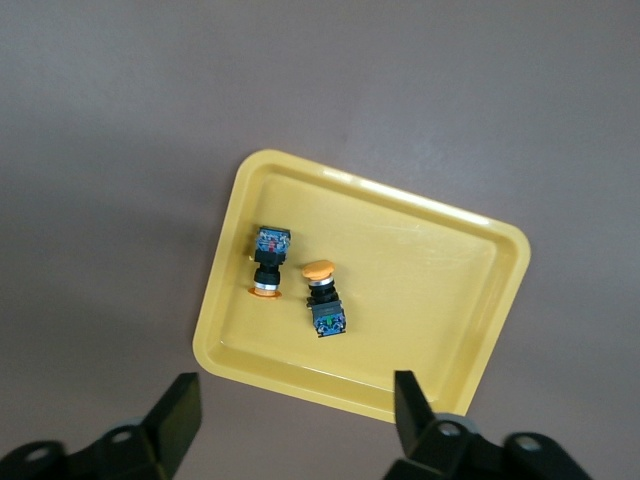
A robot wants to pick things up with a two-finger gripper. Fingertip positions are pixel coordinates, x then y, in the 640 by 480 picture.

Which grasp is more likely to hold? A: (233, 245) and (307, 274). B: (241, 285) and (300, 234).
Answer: B

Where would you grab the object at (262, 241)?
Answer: [[247, 255], [294, 264]]

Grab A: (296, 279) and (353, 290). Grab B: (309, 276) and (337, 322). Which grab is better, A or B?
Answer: A

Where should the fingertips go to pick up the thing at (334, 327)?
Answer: [[298, 301], [348, 290]]

